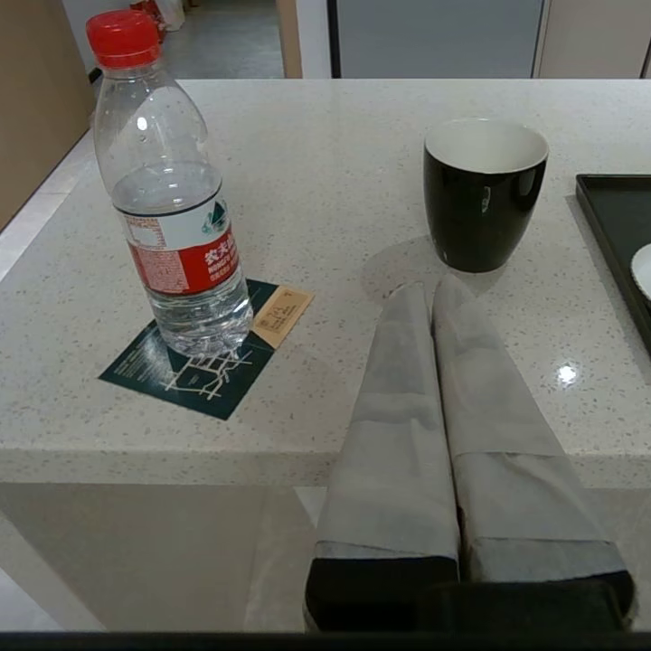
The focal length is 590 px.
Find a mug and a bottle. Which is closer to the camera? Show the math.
Mug: at (485, 155), depth ≈ 48.1 cm
Bottle: at (159, 174), depth ≈ 31.4 cm
Depths: 31.4 < 48.1
Closer: bottle
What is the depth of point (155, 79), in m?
0.30
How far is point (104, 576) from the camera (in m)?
0.54
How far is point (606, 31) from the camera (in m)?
1.86
